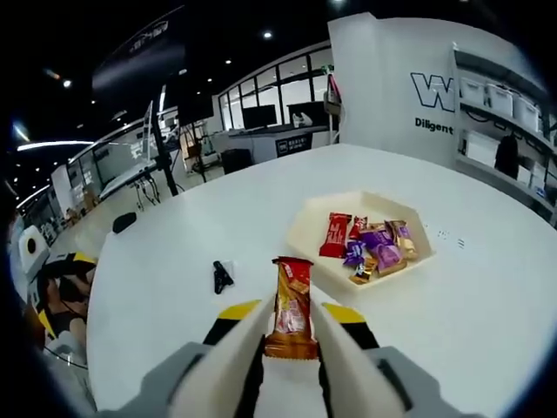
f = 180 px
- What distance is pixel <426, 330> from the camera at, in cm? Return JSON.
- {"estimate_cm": 12.4}
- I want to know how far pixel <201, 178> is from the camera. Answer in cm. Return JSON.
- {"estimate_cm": 338.9}
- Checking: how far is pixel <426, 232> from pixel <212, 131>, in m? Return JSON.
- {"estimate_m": 6.293}
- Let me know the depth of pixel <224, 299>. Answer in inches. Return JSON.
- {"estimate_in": 7.7}
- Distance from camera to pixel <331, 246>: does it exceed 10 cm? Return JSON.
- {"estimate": true}
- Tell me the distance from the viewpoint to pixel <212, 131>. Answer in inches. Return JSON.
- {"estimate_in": 201.3}
